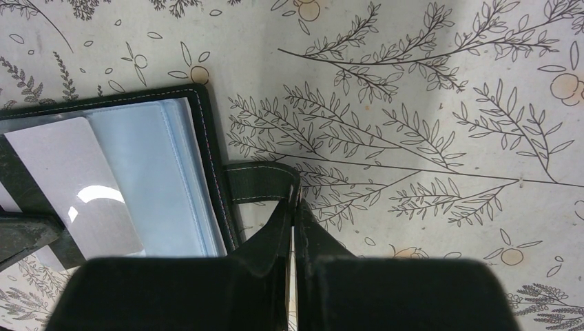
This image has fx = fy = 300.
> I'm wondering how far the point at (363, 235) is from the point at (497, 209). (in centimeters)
About 6.1 centimeters apart.
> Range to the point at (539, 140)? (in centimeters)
11.9 centimeters or so.
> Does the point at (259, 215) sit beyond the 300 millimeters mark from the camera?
no
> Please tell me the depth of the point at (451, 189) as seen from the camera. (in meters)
Maybe 0.133 meters.
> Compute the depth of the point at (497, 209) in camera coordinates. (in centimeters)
The point at (497, 209) sits about 13.2 centimeters away.
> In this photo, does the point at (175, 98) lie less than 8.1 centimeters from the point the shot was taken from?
no
